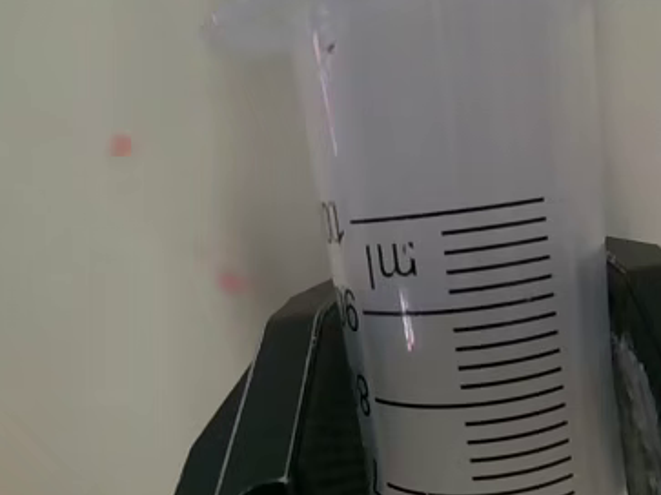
Between the point at (379, 153) and the point at (252, 306), which is further from where the shot was taken?
a) the point at (379, 153) b) the point at (252, 306)
Answer: b
Looking at this photo, what's the depth of the point at (545, 332)?
a) 5.9in b) 0.8in c) 1.6in d) 3.1in
Answer: d
Estimate, in the real 3D scene, the distance from the point at (252, 306) to the point at (549, 315).
a) 6.3in b) 3.7in c) 2.1in
Answer: c
